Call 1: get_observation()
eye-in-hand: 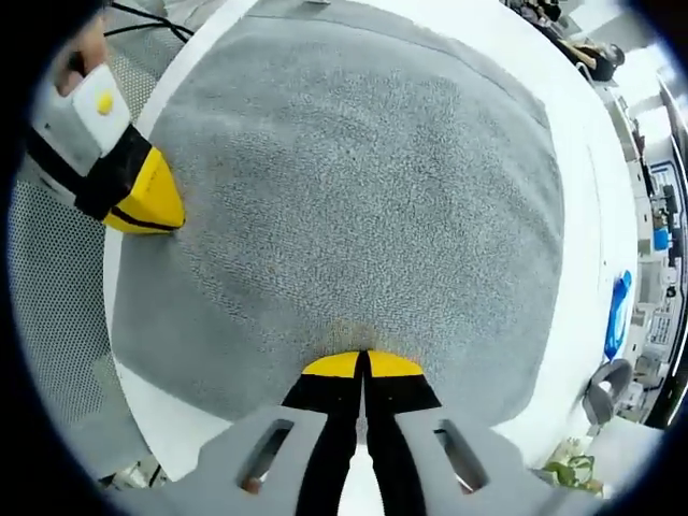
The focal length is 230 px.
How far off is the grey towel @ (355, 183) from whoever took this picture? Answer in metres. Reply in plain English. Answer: I'd say 0.119 m.
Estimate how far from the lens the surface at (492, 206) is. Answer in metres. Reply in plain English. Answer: Maybe 0.139 m.
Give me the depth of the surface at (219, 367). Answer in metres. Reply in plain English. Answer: It's about 0.103 m away.
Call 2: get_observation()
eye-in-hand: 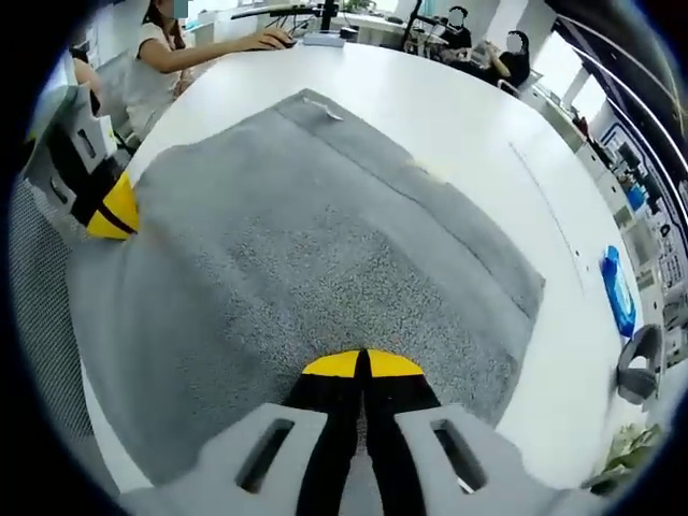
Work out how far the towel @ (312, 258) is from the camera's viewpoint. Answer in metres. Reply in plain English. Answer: Approximately 0.138 m.
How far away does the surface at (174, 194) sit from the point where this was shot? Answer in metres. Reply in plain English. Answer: It's roughly 0.138 m from the lens.
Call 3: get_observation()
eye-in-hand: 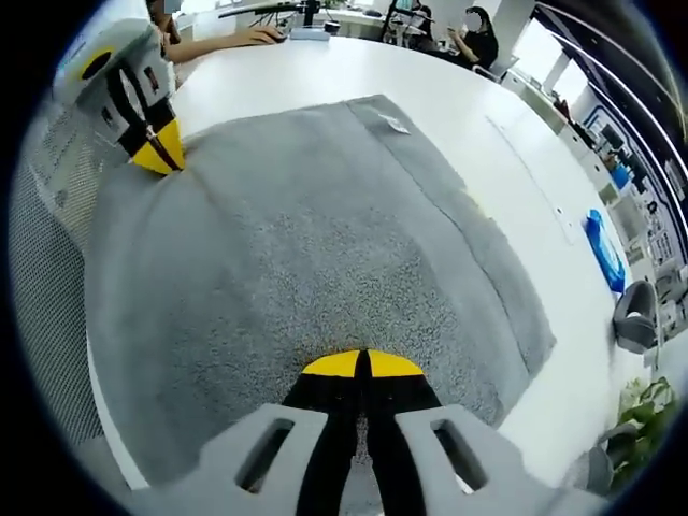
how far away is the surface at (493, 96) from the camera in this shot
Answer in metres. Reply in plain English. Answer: The camera is 0.469 m from the surface at (493, 96).
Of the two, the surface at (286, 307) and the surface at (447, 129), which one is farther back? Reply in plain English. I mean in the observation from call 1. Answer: The surface at (447, 129).
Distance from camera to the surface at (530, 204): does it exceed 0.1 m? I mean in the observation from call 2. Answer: yes
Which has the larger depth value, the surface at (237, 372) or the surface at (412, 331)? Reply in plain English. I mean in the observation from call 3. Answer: Farther: the surface at (412, 331)
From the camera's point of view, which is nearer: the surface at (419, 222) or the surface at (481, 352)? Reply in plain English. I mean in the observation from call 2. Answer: The surface at (481, 352), by the look of it.
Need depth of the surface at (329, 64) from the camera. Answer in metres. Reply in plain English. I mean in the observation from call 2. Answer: Roughly 0.320 m.
